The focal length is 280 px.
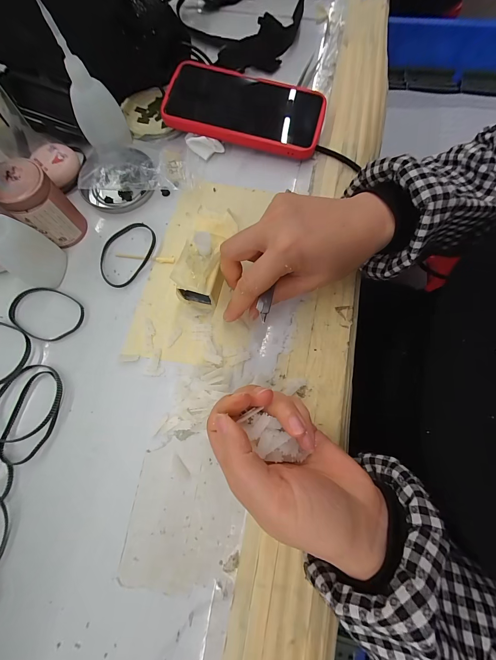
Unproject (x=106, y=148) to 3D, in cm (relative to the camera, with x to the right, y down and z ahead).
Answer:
(-15.0, -19.2, 29.4)

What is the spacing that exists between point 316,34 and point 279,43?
0.229 ft

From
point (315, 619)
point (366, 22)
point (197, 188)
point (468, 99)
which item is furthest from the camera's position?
point (468, 99)

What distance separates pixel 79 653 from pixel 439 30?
96.4 cm

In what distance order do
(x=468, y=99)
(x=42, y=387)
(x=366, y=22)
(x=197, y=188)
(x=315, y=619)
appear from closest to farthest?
(x=315, y=619)
(x=42, y=387)
(x=197, y=188)
(x=366, y=22)
(x=468, y=99)

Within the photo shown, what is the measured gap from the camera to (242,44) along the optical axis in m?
0.327

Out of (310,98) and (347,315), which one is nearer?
(347,315)

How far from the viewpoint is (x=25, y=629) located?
7.54 inches

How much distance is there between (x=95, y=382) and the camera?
23.9 centimetres

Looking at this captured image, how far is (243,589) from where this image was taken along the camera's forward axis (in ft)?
0.642

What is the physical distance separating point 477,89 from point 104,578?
923mm

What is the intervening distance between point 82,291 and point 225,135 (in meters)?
0.217

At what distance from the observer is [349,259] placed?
0.684ft

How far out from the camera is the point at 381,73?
34.6cm

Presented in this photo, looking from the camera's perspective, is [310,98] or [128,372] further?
[310,98]

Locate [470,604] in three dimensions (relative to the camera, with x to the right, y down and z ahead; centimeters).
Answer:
(12.9, 16.0, 16.2)

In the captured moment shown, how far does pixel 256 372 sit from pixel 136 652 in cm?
20.7

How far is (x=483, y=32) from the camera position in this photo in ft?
1.698

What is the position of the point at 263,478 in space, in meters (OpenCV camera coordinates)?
(0.008, 0.080, 0.149)

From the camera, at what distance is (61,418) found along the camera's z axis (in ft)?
0.757

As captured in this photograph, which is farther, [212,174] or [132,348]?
[212,174]

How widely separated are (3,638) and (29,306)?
0.245 metres

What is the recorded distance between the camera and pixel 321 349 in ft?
0.804
